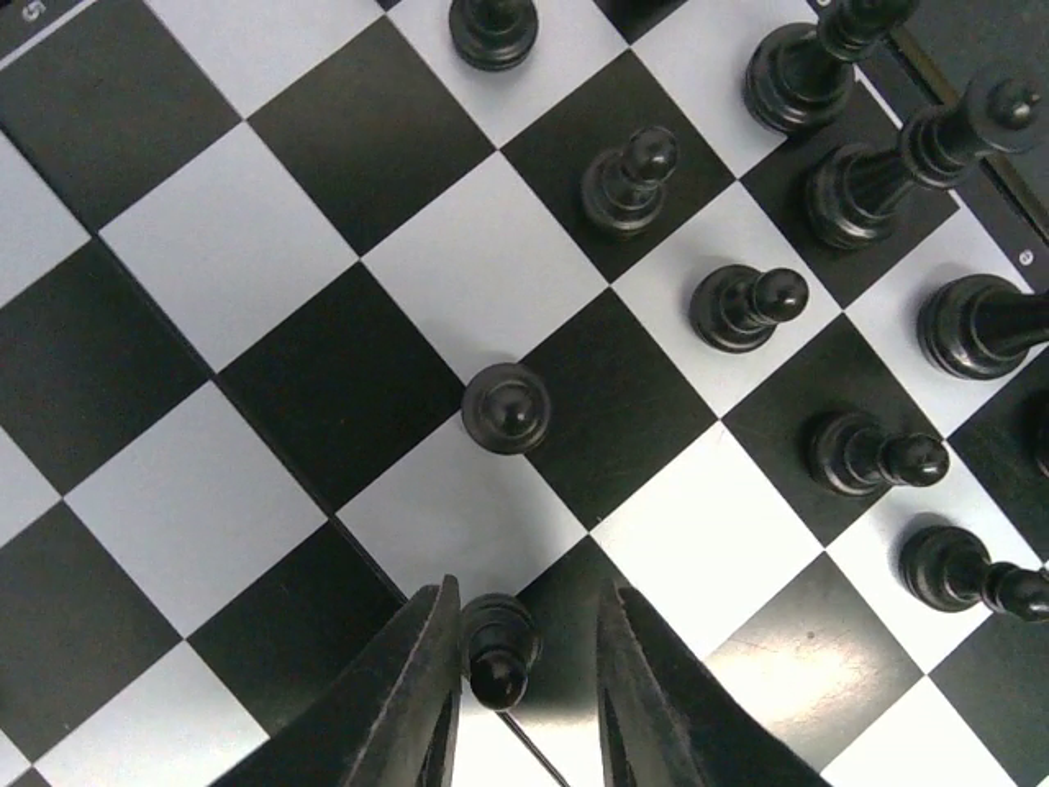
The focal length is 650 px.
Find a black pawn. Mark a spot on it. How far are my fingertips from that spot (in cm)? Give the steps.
Where the fingertips would meet: pixel (530, 620), depth: about 9.6 cm
Black pawn: pixel (497, 648), depth: about 10.4 cm
Forward = object depth - fingertip depth = 10.4 - 9.6 = 0.8 cm
Right of the fingertips: about -0.5 cm
Down from the fingertips: about 0.7 cm
Total distance = sqrt(forward^2 + right^2 + down^2) = sqrt(0.8^2 + (-0.5)^2 + 0.7^2) = 1.2 cm
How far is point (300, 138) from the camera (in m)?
0.11
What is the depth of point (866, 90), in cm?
12.1
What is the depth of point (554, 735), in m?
0.11
